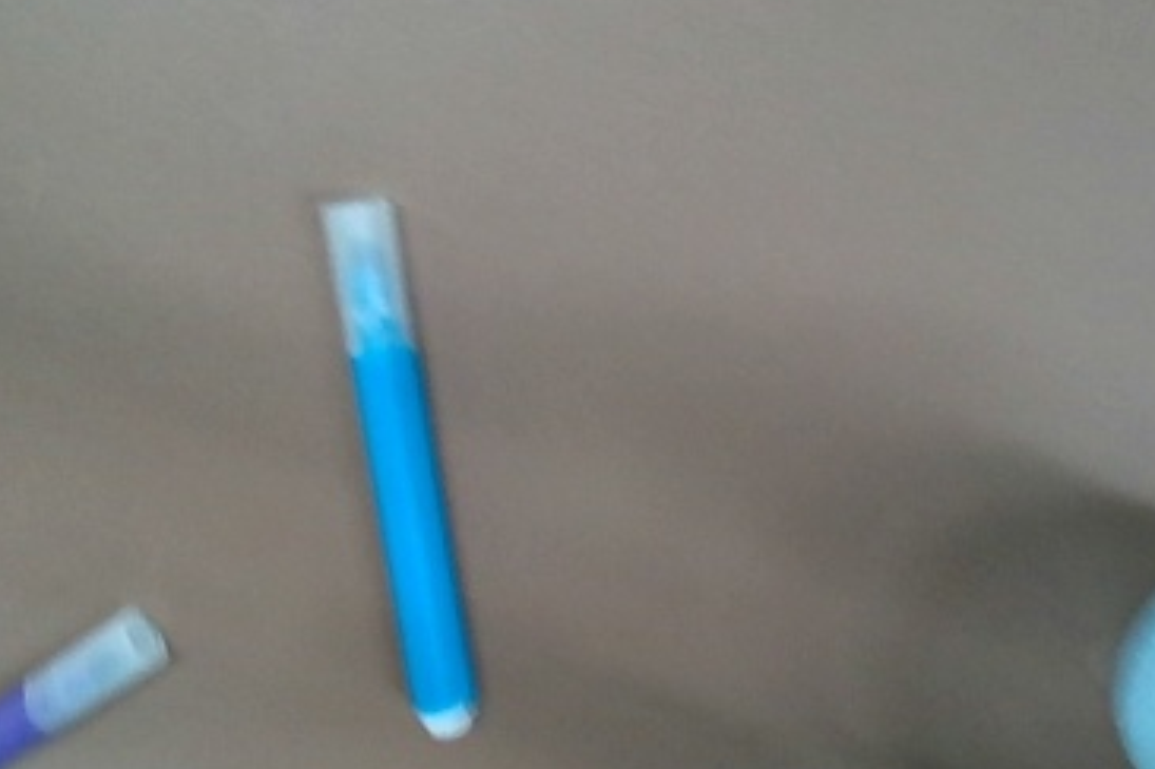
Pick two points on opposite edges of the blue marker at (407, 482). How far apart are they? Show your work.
Physical size ≈ 13.6 cm
Edge pixels: (356, 201), (453, 736)
Apparent size = √((453 − 356)² + (736 − 201)²) = 544 px
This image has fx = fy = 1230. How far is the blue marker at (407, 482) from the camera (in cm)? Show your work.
Distance = focal length × physical size / apparent size = 1230 × 13.6 / 544 = 30.8 cm
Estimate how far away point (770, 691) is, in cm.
31.1
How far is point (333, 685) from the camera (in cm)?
31.9
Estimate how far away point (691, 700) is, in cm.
31.4
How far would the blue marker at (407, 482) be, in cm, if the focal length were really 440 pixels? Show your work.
Distance = focal length × physical size / apparent size = 440 × 13.6 / 544 = 11.0 cm
